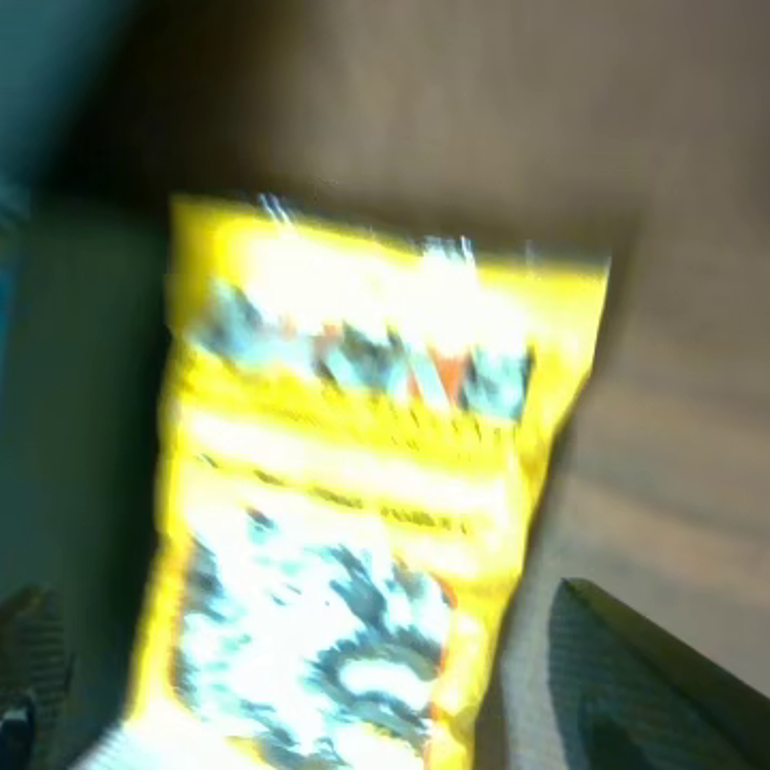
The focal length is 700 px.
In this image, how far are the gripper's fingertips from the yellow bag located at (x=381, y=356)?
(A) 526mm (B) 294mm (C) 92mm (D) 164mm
C
